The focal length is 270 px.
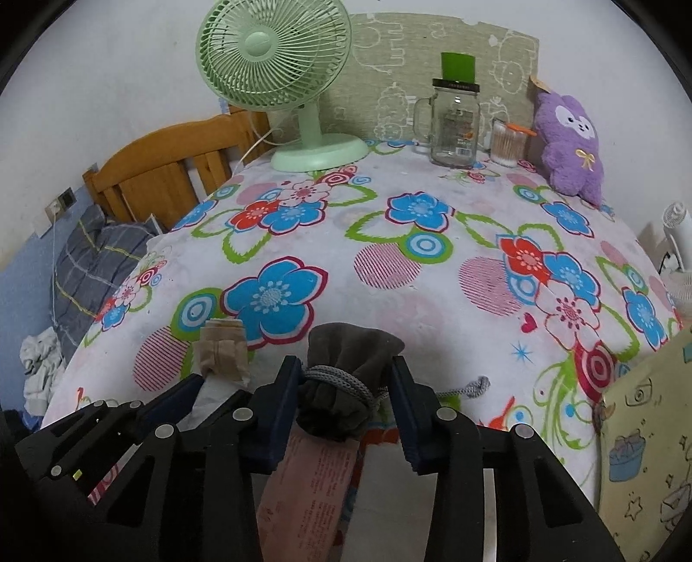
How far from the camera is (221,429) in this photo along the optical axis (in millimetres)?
68

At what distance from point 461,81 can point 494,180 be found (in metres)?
0.156

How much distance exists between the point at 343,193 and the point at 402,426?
281 millimetres

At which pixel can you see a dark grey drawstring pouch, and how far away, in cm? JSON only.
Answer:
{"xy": [346, 372], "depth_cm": 11.1}

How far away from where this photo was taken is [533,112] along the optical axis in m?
0.322

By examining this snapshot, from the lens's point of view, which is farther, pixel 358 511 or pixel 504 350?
pixel 504 350

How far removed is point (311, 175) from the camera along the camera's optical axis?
36.1 cm

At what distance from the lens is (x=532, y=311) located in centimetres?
16.5

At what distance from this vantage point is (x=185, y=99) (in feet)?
1.451

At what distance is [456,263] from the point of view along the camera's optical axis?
0.206 m

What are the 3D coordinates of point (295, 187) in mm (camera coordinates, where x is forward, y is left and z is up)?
(335, 65, 146)

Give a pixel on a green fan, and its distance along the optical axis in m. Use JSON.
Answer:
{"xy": [281, 87], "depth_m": 0.256}

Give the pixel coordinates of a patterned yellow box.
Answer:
(649, 432)

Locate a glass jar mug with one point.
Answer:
[454,126]

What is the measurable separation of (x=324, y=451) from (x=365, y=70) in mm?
566

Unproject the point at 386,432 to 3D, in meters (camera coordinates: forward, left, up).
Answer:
(0.127, -0.023, -0.071)

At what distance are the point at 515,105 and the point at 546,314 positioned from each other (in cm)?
45.0

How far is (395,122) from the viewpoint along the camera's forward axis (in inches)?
17.27

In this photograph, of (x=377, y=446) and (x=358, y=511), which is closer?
(x=358, y=511)

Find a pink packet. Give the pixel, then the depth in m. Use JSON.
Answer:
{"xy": [307, 489], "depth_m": 0.101}

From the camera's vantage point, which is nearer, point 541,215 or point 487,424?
point 487,424

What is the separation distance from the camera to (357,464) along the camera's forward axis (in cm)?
11.6

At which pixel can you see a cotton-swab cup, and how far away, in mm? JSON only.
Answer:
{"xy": [504, 143], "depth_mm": 340}
